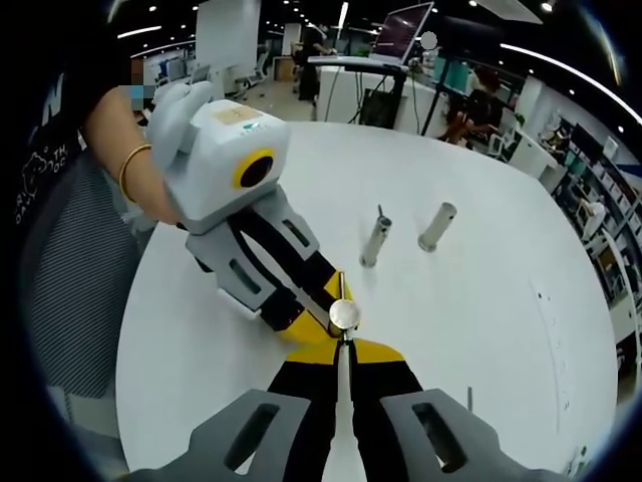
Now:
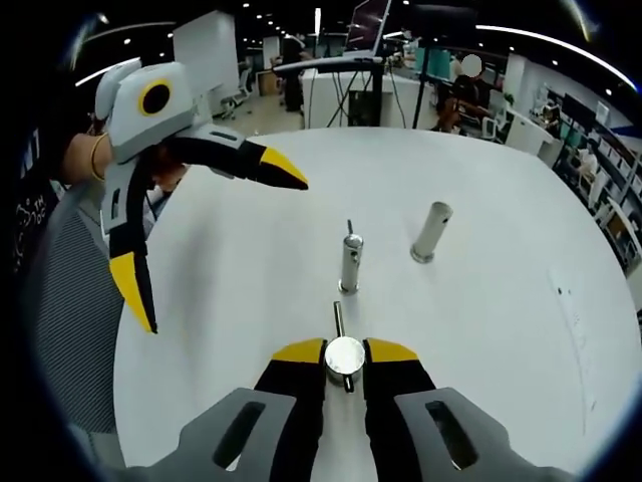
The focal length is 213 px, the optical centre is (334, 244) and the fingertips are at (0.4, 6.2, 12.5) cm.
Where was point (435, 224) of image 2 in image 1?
[442, 219]
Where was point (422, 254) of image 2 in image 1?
[428, 244]
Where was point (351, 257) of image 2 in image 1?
[381, 233]
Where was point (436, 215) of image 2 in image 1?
[444, 211]
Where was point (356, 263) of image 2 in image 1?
[383, 239]
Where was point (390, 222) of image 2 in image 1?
[402, 214]
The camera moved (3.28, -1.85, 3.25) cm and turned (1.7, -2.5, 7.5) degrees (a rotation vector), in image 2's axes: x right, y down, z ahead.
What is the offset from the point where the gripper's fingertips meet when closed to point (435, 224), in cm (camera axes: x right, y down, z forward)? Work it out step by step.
In image 1: (442, 219)
Lens distortion: too large to triangulate
Depth by eye ~ 17.0 cm
Right of the camera ~ 8.8 cm
Down from the camera ~ -1.7 cm
Offset = (right, down, depth) - fingertips = (8.8, -1.7, 17.0) - (0.4, 6.2, 12.5) = (8.4, -7.9, 4.5) cm
Between the fingers? no
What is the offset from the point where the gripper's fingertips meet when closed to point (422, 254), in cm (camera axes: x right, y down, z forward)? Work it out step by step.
In image 1: (428, 244)
Lens distortion: small
With the camera's turn undone = (428, 244) rotated by (-1.7, 2.5, -7.5) degrees = (439, 237)
Parallax in x = 439 - 422 = 17 px
Pixels from centre = 439 - 334 = 105 px
Depth = (focal length * move right - pixels from centre * move ahead) / parallax = (213 * 3.28 - 105 * 3.25) / 17 = (698.64 - 341.25) / 17 = 357.39 / 17 = 21.0 cm
Right of the camera ~ 9.3 cm
Down from the camera ~ 1.0 cm
Offset = (right, down, depth) - fingertips = (9.3, 1.0, 21.0) - (0.4, 6.2, 12.5) = (8.9, -5.2, 8.5) cm
Between the fingers? no
